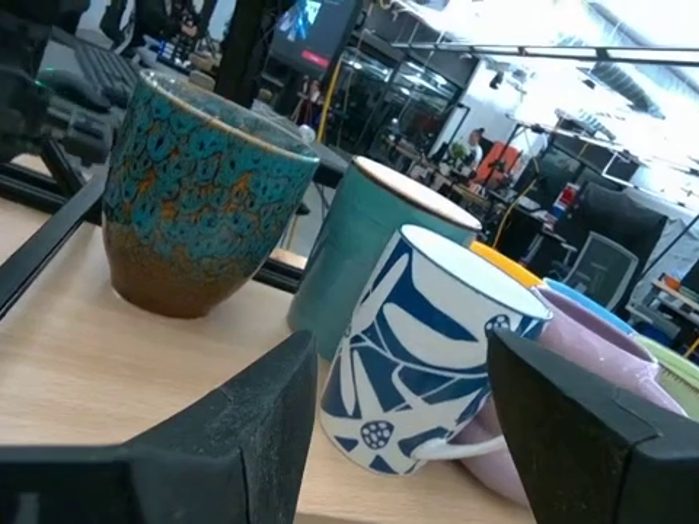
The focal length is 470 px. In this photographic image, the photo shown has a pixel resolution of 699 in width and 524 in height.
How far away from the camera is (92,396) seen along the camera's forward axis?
191 mm

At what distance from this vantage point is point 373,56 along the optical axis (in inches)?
189.22

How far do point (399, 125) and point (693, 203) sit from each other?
9.299 ft

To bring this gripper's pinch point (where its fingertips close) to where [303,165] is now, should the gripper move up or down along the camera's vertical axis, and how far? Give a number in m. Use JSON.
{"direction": "up", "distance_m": 0.066}

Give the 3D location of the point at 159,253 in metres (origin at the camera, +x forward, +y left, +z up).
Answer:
(0.228, 0.091, 0.004)

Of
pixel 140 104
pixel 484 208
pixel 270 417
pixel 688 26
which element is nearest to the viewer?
pixel 270 417

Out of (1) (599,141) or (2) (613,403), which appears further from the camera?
(1) (599,141)

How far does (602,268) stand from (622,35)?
226.1cm

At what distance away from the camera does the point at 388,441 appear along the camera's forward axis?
8.83 inches

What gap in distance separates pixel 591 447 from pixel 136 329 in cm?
22.8

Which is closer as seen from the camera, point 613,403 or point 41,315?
point 613,403

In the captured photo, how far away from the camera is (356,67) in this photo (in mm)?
4833

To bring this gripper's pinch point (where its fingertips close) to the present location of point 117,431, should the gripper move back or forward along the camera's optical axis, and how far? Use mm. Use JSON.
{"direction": "forward", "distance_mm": 73}

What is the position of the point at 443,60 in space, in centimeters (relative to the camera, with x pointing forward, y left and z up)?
(469.9, -95.0, 202.9)

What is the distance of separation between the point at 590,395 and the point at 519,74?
502.3 centimetres

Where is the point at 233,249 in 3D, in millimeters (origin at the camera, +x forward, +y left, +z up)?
(234, 57, 6)

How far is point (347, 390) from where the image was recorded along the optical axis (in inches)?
8.99

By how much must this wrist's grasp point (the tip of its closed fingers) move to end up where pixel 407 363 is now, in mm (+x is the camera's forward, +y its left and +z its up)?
(103, -12, -27)

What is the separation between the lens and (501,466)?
23.9 cm

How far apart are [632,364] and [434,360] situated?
0.12m

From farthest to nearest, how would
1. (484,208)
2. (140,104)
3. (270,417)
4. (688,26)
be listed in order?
(484,208)
(688,26)
(140,104)
(270,417)

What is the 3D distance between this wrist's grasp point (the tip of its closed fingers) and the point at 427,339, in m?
0.10

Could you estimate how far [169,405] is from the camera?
0.680ft

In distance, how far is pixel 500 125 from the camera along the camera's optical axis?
459.5 centimetres

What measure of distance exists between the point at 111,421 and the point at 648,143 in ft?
16.49

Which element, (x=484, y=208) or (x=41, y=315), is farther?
(x=484, y=208)

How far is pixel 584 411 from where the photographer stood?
67mm
